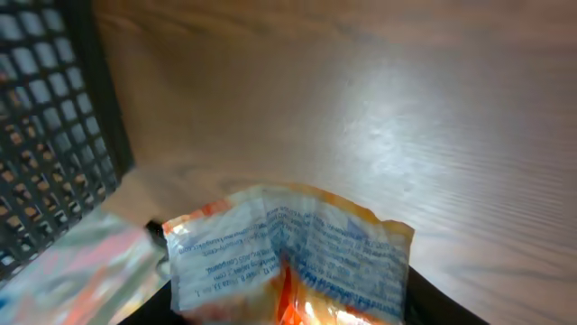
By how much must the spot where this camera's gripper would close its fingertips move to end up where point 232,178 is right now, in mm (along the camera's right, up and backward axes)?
(-74, 11, -312)

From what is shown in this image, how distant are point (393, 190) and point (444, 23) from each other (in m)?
0.152

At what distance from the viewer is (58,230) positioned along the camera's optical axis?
16.42 inches

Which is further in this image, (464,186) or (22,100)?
(22,100)

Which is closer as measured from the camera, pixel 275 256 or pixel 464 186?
pixel 275 256

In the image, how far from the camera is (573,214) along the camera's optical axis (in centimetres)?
22.1

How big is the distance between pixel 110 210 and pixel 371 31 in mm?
735

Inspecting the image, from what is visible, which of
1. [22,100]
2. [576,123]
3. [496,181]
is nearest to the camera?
[576,123]

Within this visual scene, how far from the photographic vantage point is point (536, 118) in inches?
7.92

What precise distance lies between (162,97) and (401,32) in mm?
305

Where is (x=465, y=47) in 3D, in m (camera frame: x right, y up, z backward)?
(0.124, 0.079, -0.200)

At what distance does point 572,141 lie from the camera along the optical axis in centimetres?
19.9

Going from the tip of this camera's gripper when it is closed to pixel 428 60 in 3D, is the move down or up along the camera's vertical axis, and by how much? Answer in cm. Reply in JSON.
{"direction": "up", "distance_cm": 10.9}

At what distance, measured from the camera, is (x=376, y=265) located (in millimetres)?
65

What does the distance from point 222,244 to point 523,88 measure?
22.9 cm

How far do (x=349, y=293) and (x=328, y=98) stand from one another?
0.747ft

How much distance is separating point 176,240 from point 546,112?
0.808 ft

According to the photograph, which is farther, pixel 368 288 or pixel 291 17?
pixel 291 17

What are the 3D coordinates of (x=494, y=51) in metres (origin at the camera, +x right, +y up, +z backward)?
(0.139, 0.074, -0.193)

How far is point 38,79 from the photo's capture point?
330 mm

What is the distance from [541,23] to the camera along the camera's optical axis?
17.6 cm

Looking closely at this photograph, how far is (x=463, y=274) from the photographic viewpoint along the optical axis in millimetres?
300

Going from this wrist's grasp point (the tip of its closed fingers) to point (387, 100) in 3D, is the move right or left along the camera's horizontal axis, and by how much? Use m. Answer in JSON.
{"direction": "right", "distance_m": 0.085}

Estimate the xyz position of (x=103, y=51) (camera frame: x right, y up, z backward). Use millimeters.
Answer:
(-249, 149, -396)

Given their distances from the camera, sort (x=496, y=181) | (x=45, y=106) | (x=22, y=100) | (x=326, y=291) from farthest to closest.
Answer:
(x=45, y=106)
(x=22, y=100)
(x=496, y=181)
(x=326, y=291)

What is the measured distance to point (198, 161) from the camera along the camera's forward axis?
1.390 feet

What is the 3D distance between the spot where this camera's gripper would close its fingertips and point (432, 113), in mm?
196
